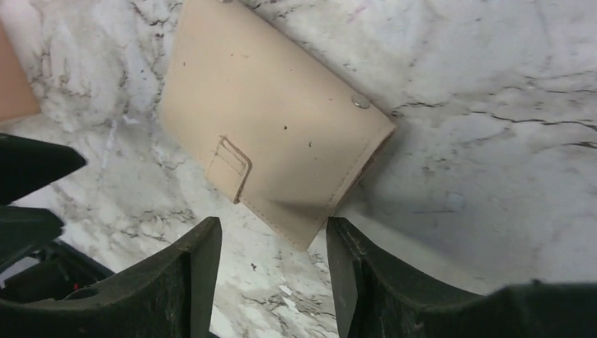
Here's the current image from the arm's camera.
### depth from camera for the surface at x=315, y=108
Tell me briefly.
Looking through the camera, the surface at x=315, y=108 is about 13.1cm away.

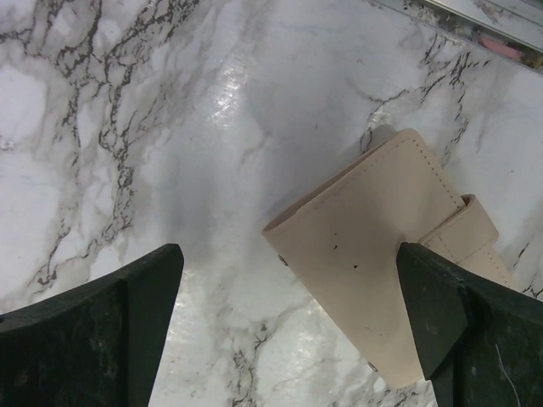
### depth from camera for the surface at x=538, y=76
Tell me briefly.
Looking through the camera, the surface at x=538, y=76 is about 15.2cm away.

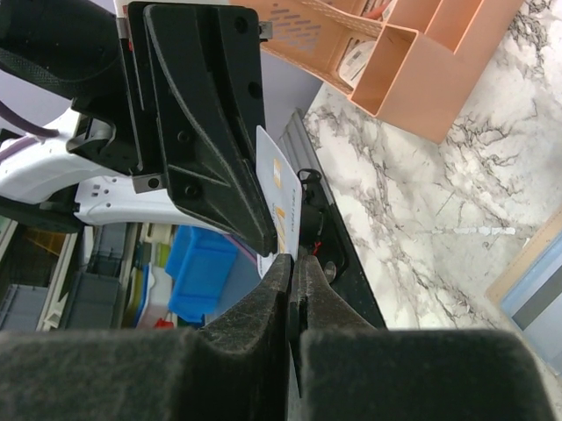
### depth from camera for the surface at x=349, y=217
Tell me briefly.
Looking through the camera, the surface at x=349, y=217 is about 51.9cm away.

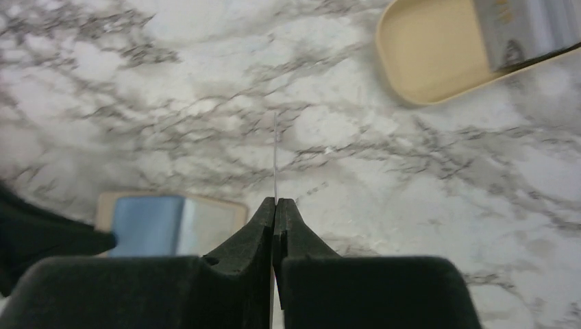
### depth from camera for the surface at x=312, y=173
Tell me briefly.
Looking through the camera, the surface at x=312, y=173 is about 32.2cm away.

